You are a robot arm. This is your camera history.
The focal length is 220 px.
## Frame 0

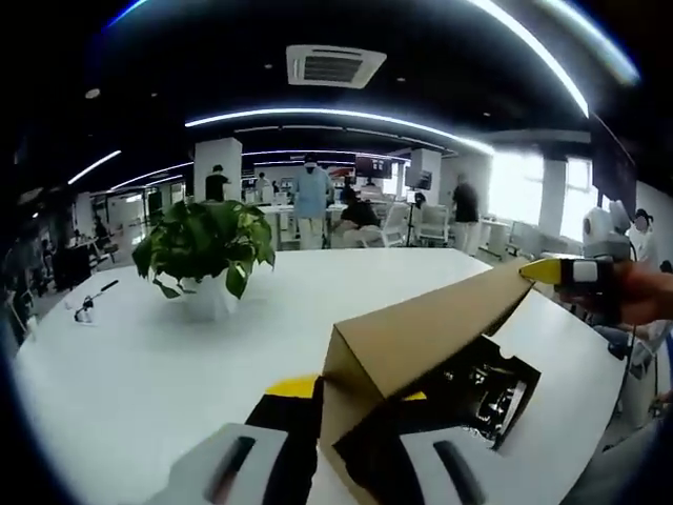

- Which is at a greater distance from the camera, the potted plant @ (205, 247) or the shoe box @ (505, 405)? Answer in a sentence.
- Between the shoe box @ (505, 405) and the potted plant @ (205, 247), the one that lies farther from the camera is the potted plant.
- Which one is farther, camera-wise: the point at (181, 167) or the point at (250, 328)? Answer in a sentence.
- Of the point at (181, 167) and the point at (250, 328), the more distant from the viewpoint is the point at (181, 167).
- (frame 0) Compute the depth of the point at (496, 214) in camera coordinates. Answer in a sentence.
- The point at (496, 214) has a depth from the camera of 388 centimetres.
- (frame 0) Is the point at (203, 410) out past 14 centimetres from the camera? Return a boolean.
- true
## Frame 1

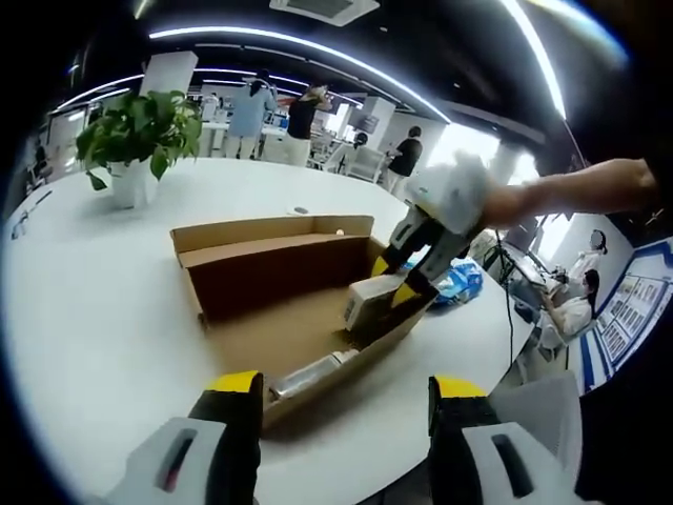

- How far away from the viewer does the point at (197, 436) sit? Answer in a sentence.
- Along the camera's viewing axis, the point at (197, 436) is 4 centimetres out.
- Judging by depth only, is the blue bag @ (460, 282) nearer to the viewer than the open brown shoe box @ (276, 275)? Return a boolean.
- false
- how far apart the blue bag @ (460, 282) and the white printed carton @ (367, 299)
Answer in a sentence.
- The distance from the blue bag @ (460, 282) to the white printed carton @ (367, 299) is 34 centimetres.
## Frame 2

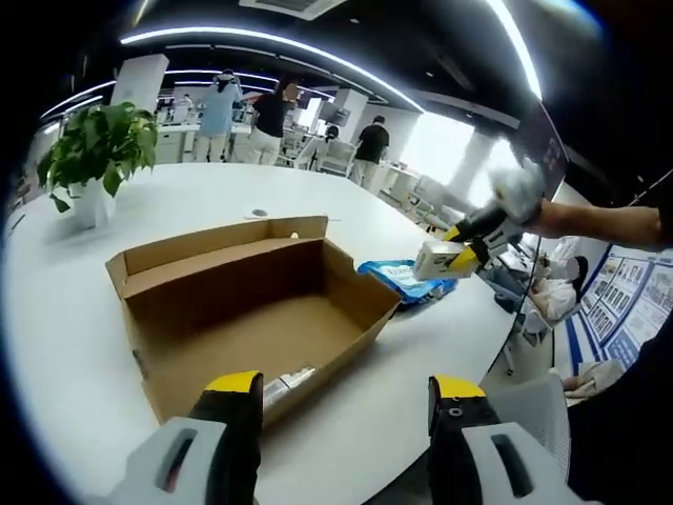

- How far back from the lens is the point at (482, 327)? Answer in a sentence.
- The point at (482, 327) sits 46 centimetres from the camera.
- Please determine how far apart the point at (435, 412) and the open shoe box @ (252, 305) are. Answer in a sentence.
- Measured point to point, the point at (435, 412) and the open shoe box @ (252, 305) are 27 centimetres apart.
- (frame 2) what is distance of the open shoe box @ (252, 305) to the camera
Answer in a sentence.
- The camera is separated from the open shoe box @ (252, 305) by 29 centimetres.
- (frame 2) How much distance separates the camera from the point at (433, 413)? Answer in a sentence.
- The estimated depth of the point at (433, 413) from the camera is 8 centimetres.
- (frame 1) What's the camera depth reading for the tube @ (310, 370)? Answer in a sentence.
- The picture puts the tube @ (310, 370) at a depth of 21 centimetres.
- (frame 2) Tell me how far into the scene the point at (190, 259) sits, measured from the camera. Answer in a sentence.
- The range from the camera to the point at (190, 259) is 29 centimetres.
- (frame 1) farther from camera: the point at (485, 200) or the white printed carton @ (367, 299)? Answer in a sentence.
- Of the point at (485, 200) and the white printed carton @ (367, 299), the more distant from the viewpoint is the white printed carton @ (367, 299).
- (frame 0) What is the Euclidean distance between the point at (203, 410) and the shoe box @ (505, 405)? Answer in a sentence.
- The 3D distance between the point at (203, 410) and the shoe box @ (505, 405) comes to 44 centimetres.
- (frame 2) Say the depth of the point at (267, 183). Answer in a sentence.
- Along the camera's viewing axis, the point at (267, 183) is 73 centimetres out.
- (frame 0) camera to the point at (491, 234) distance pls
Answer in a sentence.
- Relative to the camera, the point at (491, 234) sits at a depth of 371 centimetres.
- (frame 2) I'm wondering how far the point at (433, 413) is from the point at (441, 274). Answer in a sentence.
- The direct distance between the point at (441, 274) and the point at (433, 413) works out to 27 centimetres.
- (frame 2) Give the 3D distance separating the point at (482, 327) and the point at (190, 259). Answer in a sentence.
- From the point at (482, 327) to the point at (190, 259) it is 63 centimetres.
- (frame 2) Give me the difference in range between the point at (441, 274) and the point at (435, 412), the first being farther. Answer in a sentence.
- The depth offset of the point at (441, 274) relative to the point at (435, 412) is 24 centimetres.
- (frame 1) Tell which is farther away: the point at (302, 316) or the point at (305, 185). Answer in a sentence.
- Between the point at (302, 316) and the point at (305, 185), the more distant from the lens is the point at (305, 185).
